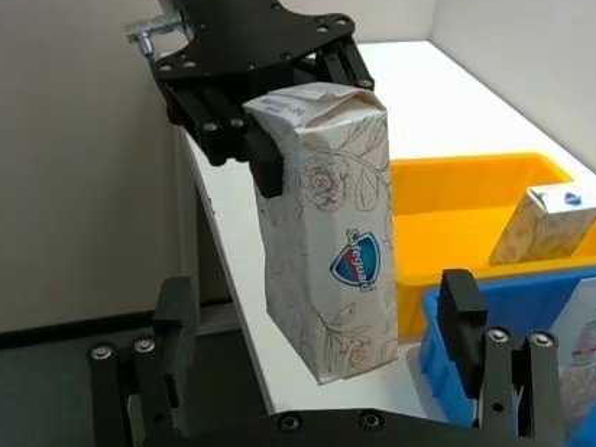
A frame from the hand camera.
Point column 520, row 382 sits 150 mm from the camera.
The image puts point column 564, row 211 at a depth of 482 mm.
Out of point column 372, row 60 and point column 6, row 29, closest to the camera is point column 6, row 29.
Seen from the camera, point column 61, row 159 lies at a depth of 1013 mm.
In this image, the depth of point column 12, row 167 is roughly 995 mm.
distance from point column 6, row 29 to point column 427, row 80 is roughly 671 mm
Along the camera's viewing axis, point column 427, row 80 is 966 mm out.
